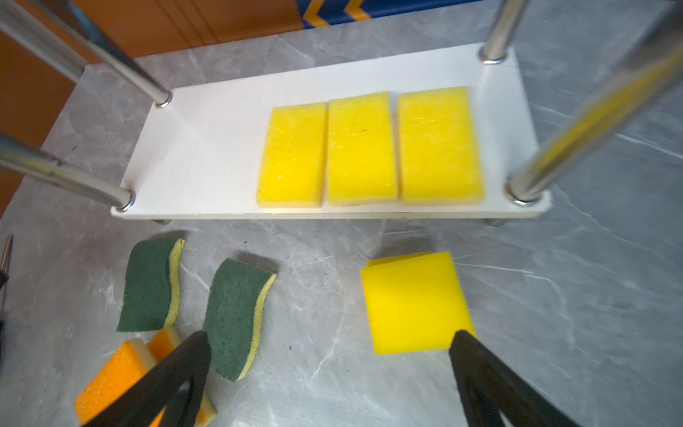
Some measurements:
[request] Would moving the coarse yellow rectangular foam sponge located at (292, 163) a bit to the right, as the camera sees it, bring it sideways closer to the green-topped sponge located at (153, 283)?
[reply] no
[request] If a robot wrongly reported which side of the green-topped sponge located at (153, 283) the coarse yellow rectangular foam sponge located at (292, 163) is on, what did it report, left or right?
[reply] left
